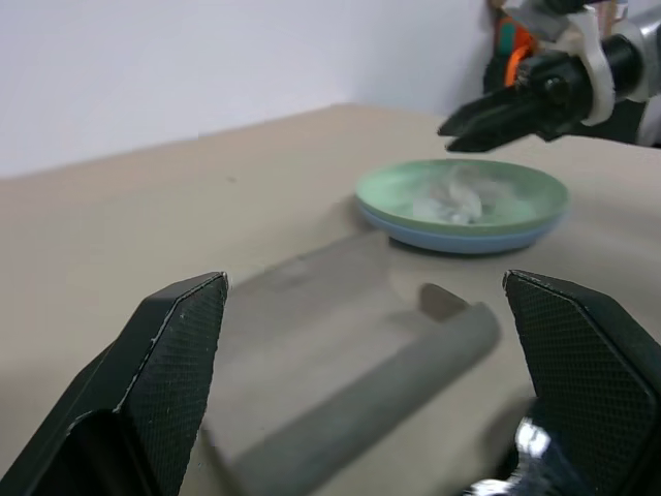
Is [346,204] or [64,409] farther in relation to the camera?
[346,204]

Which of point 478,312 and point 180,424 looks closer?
point 180,424

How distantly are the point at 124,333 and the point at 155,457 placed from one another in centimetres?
2.0

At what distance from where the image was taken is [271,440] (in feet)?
0.503

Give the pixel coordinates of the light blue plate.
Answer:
[454, 241]

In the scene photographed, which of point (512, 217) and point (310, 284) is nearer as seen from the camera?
point (310, 284)

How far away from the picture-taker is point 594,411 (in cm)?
6.8

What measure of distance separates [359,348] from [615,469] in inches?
7.06

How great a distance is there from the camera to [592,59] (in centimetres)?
26.9

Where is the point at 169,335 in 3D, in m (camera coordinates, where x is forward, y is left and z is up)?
(0.069, 0.027, -0.015)

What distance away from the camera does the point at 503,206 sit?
0.381 m

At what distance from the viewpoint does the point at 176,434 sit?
0.070 meters

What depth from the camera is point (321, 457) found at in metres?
0.149

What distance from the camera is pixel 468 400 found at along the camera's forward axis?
20.1 centimetres

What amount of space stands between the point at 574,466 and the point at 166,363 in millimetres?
74

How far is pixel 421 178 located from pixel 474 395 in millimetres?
281

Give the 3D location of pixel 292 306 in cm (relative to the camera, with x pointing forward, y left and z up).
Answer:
(26.5, 2.4, -3.7)

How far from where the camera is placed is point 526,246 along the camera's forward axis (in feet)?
1.072
